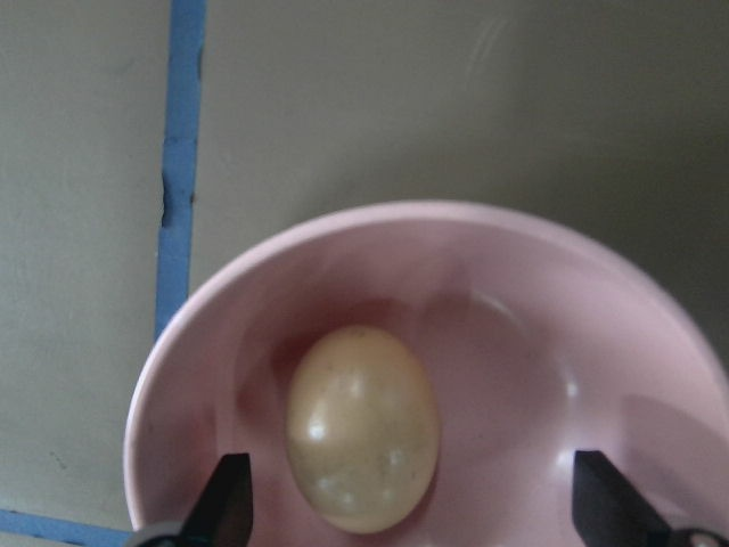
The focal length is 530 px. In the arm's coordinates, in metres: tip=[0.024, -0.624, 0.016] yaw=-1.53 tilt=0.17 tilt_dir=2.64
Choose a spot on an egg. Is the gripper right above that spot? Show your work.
Egg: pixel (362, 421)
Going straight down, the gripper lands at: (408, 464)
Offset right in the picture: about -0.012 m
Offset up in the picture: about 0.025 m
Picture right, in the arm's axes = (cos(yaw), sin(yaw)) = (cos(-1.53), sin(-1.53)) = (0.041, -0.999)
Picture up, in the arm's axes = (-sin(yaw), cos(yaw)) = (0.999, 0.041)
Move = offset right * picture right + offset up * picture up = -0.012 * (0.041, -0.999) + 0.025 * (0.999, 0.041) = (0.024, 0.013) m
Goal = tip + move = (0.024, -0.624) + (0.024, 0.013) = (0.048, -0.611) m
Length of the move = sqrt(0.024^2 + 0.013^2) = 0.027 m
Lined up (within 0.02 m)? 0.027 >= 0.02, so no
